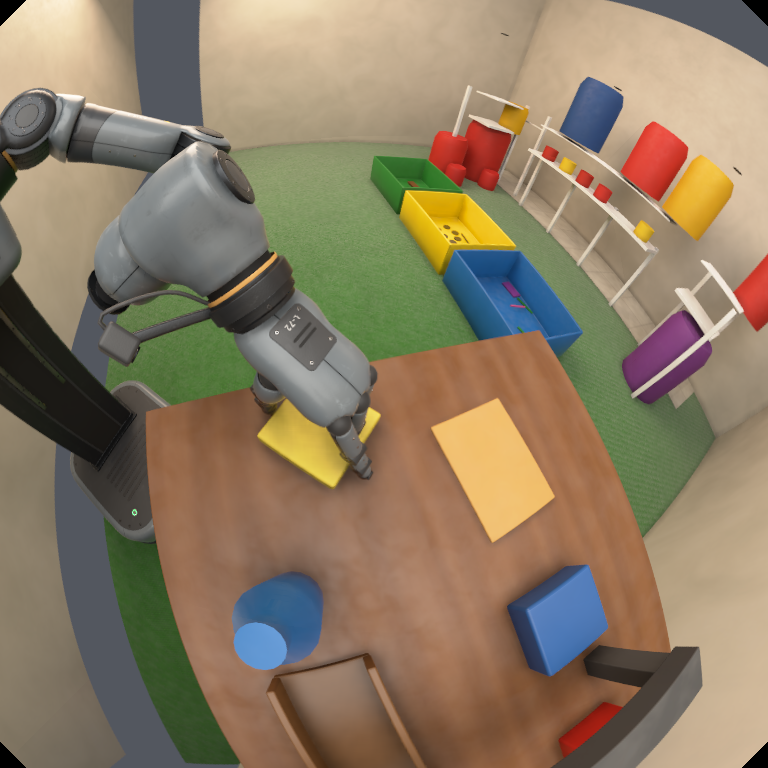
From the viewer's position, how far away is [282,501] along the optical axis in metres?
0.271

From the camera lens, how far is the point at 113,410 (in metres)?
0.673

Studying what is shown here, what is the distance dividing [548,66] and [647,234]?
8.164 feet

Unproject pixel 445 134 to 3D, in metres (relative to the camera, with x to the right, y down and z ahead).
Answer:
(0.549, -2.228, 2.174)

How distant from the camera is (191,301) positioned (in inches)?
51.93

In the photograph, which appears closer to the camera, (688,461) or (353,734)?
(353,734)

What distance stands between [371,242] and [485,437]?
5.486ft

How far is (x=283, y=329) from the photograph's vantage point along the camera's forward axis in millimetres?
197

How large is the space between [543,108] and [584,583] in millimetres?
4053

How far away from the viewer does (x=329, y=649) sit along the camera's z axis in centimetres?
20.8

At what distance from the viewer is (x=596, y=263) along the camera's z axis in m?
2.259

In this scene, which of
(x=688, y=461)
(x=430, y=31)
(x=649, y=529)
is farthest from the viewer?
(x=430, y=31)

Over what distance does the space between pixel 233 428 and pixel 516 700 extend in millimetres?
421

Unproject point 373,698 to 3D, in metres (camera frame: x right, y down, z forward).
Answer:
(-0.009, 0.278, 0.181)

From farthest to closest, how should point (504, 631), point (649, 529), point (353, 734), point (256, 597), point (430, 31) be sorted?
point (430, 31) > point (649, 529) > point (504, 631) > point (353, 734) > point (256, 597)

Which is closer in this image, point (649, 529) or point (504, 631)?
point (504, 631)

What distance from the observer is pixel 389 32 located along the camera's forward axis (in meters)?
1.644

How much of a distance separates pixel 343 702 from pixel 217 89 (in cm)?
364.5

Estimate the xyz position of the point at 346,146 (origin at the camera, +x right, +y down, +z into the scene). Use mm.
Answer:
(-388, -2459, 2619)

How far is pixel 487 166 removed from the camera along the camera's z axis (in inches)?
95.74

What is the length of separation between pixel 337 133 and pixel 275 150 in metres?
0.696

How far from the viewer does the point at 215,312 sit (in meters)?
0.174

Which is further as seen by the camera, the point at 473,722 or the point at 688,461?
the point at 688,461
